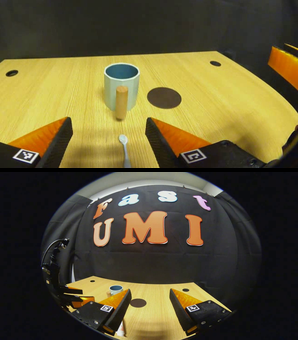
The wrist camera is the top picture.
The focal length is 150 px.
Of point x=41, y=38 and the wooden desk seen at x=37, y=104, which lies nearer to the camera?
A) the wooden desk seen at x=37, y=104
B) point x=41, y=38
A
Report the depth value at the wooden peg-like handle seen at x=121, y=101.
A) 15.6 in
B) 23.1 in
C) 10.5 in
C
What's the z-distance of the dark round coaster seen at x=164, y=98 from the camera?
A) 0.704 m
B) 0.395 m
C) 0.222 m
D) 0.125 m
B
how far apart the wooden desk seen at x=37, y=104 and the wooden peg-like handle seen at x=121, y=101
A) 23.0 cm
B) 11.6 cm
A
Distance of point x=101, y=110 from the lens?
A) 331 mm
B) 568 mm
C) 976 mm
A
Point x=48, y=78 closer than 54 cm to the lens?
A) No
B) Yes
B
